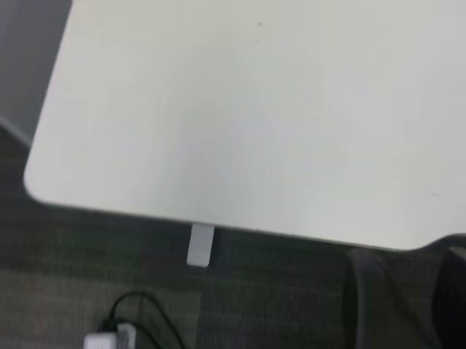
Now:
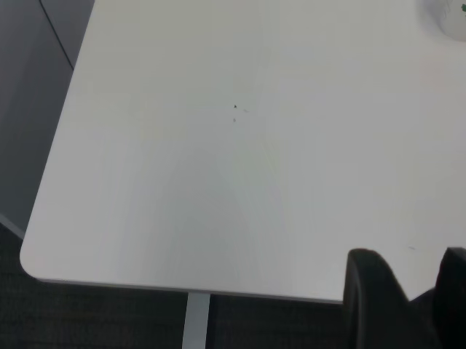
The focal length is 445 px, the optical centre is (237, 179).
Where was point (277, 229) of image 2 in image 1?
[292, 166]
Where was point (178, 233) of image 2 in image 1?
[188, 164]
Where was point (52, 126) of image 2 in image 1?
[56, 29]
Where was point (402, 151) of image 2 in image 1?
[434, 88]
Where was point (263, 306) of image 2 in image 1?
hidden
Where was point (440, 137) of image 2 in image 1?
out of view
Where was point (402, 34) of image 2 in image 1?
out of view
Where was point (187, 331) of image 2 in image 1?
[193, 243]
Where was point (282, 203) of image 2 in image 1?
[299, 138]
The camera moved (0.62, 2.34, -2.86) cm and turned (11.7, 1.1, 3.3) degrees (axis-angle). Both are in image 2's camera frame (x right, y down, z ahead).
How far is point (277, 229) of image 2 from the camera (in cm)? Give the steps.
In image 1: (292, 166)
Lens distortion: small
Without the rotation = (292, 166) rotated by (-11.7, -1.1, -3.3) degrees = (286, 255)
Disparity in y = 255 - 229 = 26 px
Pixels from centre = 255 - 179 = 76 px
Depth = (focal length × move down - pixels from centre × move ahead) / disparity = (445 × 2.34 - 76 × (-2.86)) / 26 = (1041.3 - (-217.36)) / 26 = 1258.66 / 26 = 48.4 cm
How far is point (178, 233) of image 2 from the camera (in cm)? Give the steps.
In image 1: (188, 164)
Lens distortion: small
Without the rotation = (188, 164) rotated by (-11.7, -1.1, -3.3) degrees = (180, 259)
Disparity in y = 259 - 233 = 26 px
Pixels from centre = 259 - 179 = 80 px
Depth = (focal length × move down - pixels from centre × move ahead) / disparity = (445 × 2.34 - 80 × (-2.86)) / 26 = (1041.3 - (-228.8)) / 26 = 1270.1 / 26 = 48.8 cm
